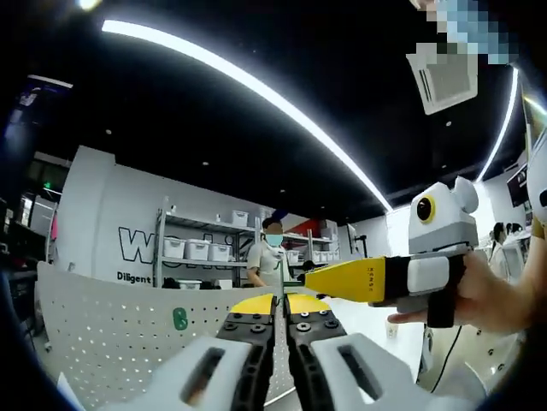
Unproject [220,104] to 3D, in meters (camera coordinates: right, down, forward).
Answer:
(-0.610, -1.122, 1.626)

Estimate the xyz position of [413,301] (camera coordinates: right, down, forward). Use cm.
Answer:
(9.3, 6.3, 8.5)

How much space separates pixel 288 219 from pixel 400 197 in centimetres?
332.2

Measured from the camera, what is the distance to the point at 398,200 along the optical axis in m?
4.489

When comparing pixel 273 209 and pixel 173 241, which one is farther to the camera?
pixel 273 209

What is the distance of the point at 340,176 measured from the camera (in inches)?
130.63

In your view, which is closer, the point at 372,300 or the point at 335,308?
the point at 372,300

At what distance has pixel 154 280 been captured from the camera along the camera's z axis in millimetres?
2012

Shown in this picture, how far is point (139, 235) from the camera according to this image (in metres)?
2.061

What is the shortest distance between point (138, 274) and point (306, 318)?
2830 mm

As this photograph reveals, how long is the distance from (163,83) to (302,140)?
189.1 cm

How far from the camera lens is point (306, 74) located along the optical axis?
1.405 meters

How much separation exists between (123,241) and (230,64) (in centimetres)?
253.8

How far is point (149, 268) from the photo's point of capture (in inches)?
80.59

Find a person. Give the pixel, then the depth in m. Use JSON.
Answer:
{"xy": [272, 257], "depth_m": 1.738}

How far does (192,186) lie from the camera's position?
293.8 cm

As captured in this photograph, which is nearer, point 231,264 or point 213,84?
point 213,84

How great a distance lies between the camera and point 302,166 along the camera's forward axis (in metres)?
2.911

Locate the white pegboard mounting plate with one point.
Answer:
(94, 342)
